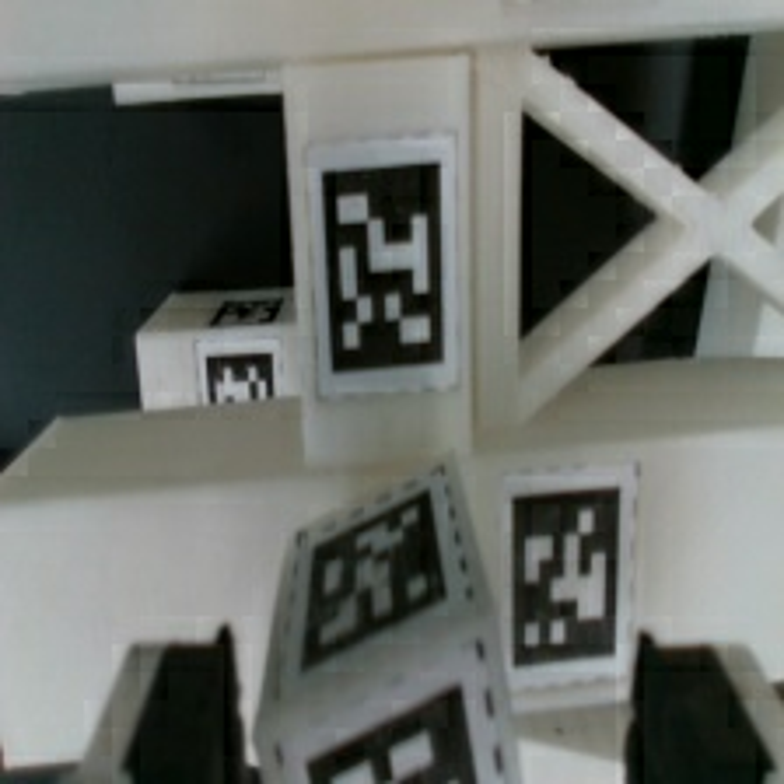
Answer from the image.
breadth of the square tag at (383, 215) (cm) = 2.4
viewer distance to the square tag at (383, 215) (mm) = 93
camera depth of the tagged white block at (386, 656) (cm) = 6.7
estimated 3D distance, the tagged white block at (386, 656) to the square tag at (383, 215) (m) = 0.043
